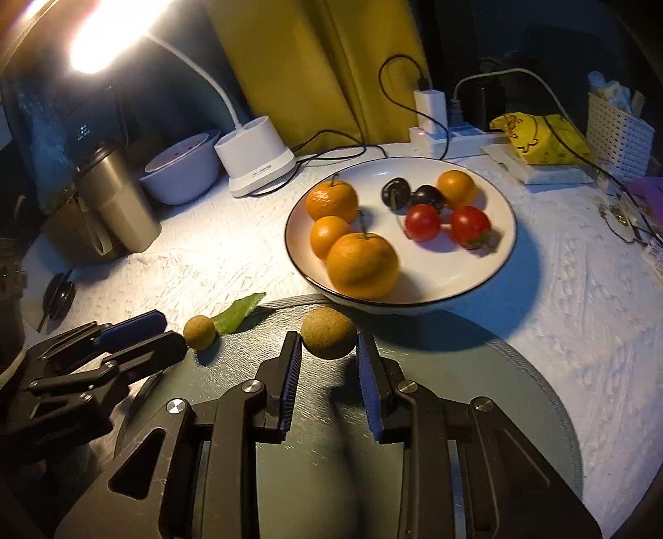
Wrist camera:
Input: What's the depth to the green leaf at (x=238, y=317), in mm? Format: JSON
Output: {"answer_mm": 172}
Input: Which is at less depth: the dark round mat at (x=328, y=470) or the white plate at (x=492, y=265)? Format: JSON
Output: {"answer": "dark round mat"}
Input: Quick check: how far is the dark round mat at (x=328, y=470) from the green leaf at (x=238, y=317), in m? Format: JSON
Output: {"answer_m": 0.117}
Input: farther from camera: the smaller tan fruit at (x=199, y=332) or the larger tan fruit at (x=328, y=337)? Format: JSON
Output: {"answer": "smaller tan fruit"}
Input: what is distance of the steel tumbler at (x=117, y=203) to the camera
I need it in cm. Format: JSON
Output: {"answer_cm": 23.7}
